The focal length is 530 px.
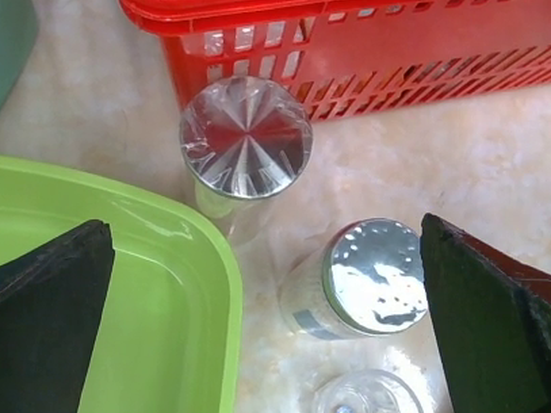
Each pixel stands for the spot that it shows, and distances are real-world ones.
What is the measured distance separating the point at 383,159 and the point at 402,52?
0.14m

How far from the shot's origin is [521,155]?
0.47 metres

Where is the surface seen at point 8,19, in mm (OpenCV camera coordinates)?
(-188, -132, 357)

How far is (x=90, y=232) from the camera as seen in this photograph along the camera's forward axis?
0.433 ft

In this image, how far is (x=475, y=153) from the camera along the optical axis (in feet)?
1.52

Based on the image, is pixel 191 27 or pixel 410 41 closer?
pixel 191 27

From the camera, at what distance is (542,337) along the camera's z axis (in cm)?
8.5

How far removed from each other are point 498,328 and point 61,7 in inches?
17.75

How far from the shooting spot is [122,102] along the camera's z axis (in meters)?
0.43

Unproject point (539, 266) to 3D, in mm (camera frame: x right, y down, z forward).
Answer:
(217, 49, 445)

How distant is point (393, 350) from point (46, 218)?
0.27 meters

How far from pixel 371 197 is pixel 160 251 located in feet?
0.57

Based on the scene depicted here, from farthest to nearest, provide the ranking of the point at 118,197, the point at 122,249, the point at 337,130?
the point at 337,130
the point at 122,249
the point at 118,197

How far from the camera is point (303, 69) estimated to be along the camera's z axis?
30.9cm

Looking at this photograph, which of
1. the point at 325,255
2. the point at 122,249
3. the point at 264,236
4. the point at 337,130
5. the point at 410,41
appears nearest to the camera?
the point at 325,255

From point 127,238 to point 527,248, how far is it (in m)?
0.32

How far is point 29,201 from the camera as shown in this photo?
356mm

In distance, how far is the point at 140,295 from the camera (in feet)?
1.27

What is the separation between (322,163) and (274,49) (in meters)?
0.18

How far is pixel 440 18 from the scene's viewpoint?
0.918 ft

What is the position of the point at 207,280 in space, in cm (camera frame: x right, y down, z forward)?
(-4.6, 5.0, 36.3)

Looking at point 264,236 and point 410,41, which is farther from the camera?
point 264,236

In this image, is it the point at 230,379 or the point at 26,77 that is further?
the point at 26,77
